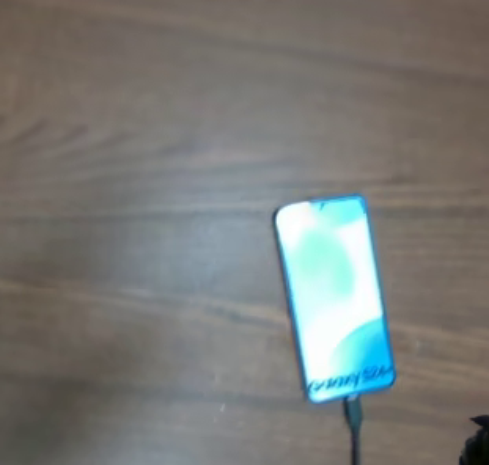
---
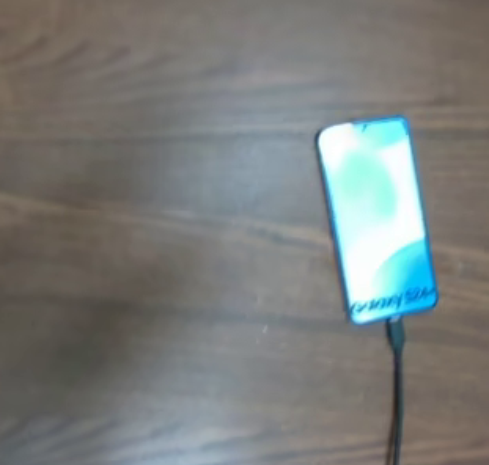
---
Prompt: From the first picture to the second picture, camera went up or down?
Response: Down.

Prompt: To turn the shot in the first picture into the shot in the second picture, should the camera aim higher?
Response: No.

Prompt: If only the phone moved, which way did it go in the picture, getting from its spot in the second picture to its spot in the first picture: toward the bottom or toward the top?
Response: Toward the bottom.

